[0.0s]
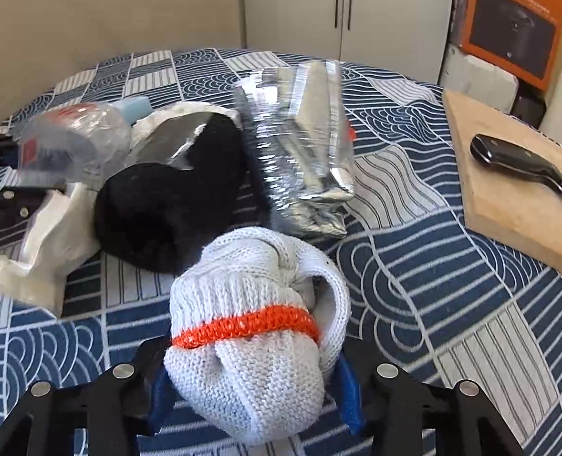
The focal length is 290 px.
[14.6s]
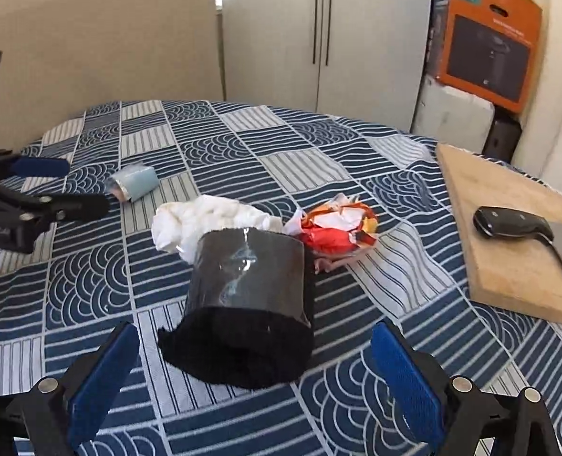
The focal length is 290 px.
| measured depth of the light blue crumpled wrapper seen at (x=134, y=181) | 24.0 centimeters |
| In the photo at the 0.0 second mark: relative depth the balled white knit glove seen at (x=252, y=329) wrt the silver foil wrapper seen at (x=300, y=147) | -4.9 centimeters |
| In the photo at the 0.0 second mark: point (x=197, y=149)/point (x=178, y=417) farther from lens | point (x=197, y=149) |
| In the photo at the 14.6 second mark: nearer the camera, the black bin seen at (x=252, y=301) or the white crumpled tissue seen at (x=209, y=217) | the black bin |
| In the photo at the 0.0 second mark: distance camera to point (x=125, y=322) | 12.3 centimeters |
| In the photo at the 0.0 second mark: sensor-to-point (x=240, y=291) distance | 8.2 centimeters |
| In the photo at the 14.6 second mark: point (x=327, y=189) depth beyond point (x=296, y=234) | 9.2 centimeters |
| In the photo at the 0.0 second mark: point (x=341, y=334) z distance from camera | 9.0 centimeters |
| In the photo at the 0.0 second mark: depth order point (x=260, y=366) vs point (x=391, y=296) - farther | point (x=391, y=296) |
